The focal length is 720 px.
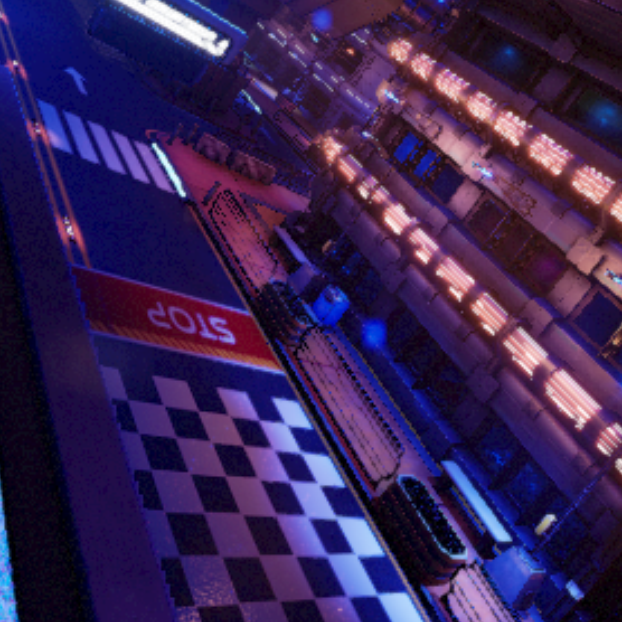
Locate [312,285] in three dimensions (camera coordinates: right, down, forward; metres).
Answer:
(0.08, -1.09, 25.61)

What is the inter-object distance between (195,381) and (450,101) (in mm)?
13161

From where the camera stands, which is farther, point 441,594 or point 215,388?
point 215,388

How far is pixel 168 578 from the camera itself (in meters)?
13.1

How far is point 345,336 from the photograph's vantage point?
83.1 ft

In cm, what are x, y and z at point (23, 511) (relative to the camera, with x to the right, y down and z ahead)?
(-86, 57, 240)

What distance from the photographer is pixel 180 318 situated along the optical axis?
19857mm

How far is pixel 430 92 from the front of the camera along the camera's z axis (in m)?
25.1

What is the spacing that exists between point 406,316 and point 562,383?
7.07m

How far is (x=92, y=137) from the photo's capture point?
2638 cm

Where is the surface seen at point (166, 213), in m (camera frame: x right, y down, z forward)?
(-4.97, -3.52, 24.93)

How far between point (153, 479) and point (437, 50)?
59.4ft

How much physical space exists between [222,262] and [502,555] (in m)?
12.1

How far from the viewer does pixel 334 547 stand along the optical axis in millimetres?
16407

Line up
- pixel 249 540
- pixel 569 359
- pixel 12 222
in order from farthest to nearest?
pixel 569 359 > pixel 249 540 > pixel 12 222

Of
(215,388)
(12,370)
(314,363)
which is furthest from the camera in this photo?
(314,363)

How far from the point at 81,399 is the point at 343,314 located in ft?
76.9

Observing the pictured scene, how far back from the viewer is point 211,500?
15.2 m

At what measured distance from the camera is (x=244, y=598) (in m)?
13.8

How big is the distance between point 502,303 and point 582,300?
2313mm

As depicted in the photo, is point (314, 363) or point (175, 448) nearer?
point (175, 448)

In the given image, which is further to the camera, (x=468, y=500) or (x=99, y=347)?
(x=468, y=500)

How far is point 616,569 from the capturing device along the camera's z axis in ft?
60.4
